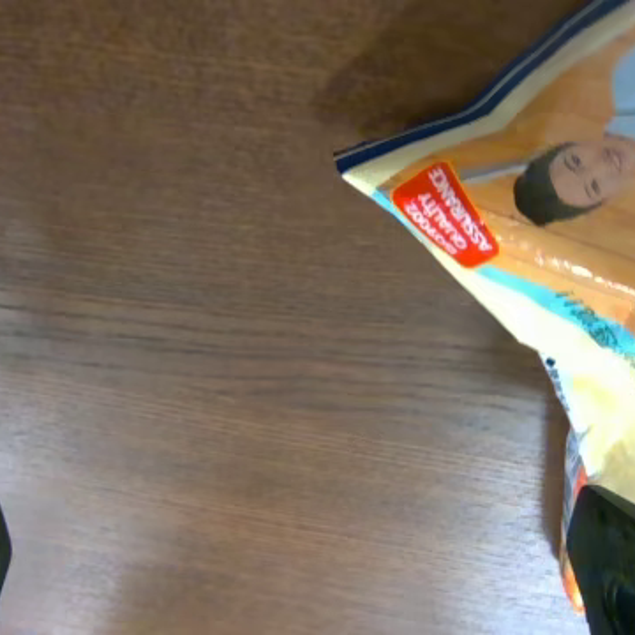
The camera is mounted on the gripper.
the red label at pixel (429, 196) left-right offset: Right: 1.4 inches.
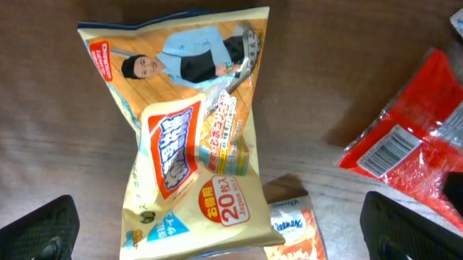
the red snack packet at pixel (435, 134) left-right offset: Right: 6.5 inches.
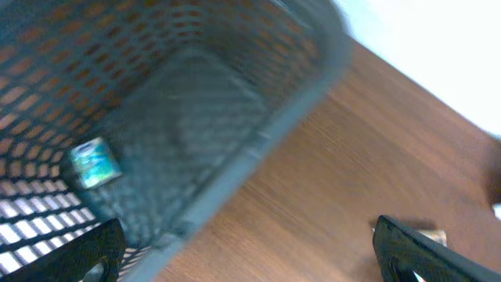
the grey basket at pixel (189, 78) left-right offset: Left: 4.8 inches.
